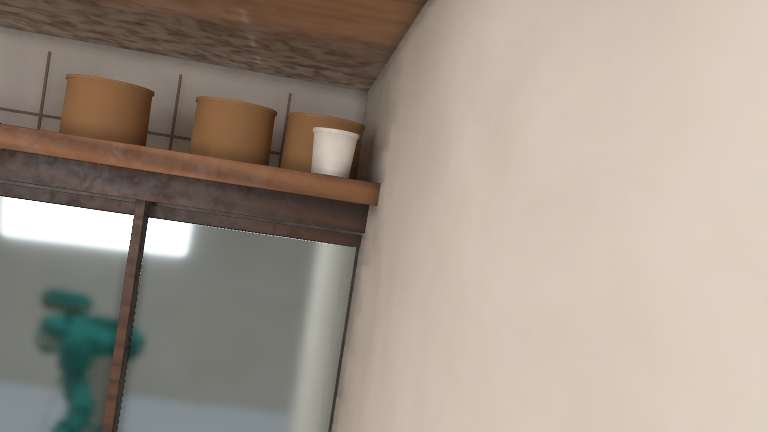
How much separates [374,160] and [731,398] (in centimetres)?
138.6

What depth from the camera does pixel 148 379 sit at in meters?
1.563

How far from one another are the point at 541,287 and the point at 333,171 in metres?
0.994

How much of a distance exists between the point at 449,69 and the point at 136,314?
1.080 meters

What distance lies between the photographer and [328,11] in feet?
4.208

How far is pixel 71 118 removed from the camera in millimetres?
1510

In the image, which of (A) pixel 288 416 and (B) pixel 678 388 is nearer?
(B) pixel 678 388

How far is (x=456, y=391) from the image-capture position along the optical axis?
1.919 ft

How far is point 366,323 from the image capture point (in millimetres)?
1281

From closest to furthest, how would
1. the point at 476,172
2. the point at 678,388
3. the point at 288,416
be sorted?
the point at 678,388
the point at 476,172
the point at 288,416

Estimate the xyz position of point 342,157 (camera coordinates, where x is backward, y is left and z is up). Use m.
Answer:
(-1.389, 0.090, 0.127)

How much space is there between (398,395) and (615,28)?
1.965 feet

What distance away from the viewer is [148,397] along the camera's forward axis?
61.59 inches

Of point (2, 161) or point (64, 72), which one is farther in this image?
point (64, 72)

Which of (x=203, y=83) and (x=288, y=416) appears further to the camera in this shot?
(x=203, y=83)

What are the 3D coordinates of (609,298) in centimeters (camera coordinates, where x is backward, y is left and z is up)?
(-33.4, -11.7, -4.3)

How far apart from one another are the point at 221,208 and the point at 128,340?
39.7cm

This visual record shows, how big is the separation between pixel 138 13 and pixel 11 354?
34.08 inches

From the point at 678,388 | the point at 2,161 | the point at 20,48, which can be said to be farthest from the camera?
the point at 20,48

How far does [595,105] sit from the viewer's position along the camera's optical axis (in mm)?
385

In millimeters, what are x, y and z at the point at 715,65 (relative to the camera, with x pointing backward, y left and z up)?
(-274, -141, 64)

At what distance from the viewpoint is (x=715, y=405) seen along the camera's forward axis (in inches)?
9.54

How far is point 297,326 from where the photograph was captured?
1604 millimetres
